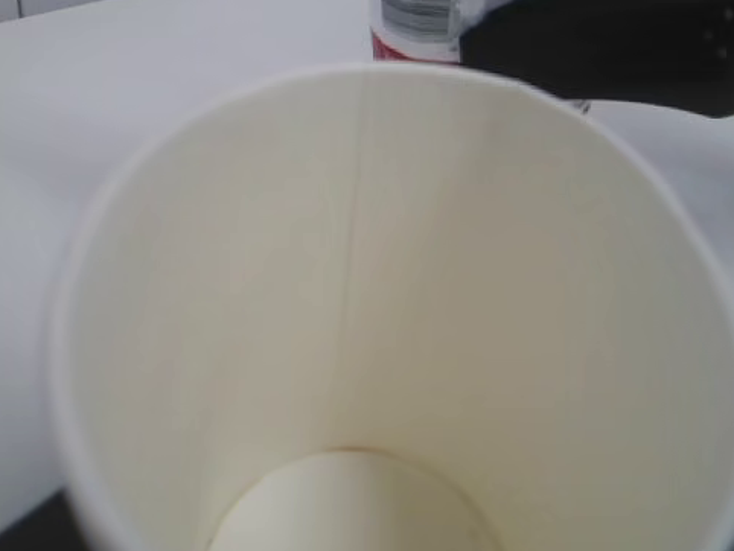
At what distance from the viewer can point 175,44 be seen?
0.411 metres

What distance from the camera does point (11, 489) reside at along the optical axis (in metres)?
0.177

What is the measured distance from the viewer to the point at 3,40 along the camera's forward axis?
0.382 metres

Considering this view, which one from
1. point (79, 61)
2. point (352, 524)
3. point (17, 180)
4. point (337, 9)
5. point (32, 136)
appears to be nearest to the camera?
point (352, 524)

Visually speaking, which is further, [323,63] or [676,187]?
[323,63]

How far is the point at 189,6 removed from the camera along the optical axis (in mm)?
463

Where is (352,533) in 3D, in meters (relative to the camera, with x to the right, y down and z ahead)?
(-0.003, 0.052, 0.157)

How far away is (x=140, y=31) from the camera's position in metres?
0.420

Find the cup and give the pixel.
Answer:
(392, 394)

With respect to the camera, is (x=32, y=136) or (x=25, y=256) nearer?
(x=25, y=256)

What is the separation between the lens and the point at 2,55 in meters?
0.367

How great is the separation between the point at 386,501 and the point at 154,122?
23.1 cm

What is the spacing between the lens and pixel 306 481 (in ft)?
0.533

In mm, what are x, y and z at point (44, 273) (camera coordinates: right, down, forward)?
(-103, -1, 241)

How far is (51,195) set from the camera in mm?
276

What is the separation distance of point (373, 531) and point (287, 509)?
1.8 cm

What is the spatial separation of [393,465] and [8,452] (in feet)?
0.310

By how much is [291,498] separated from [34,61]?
0.976 ft
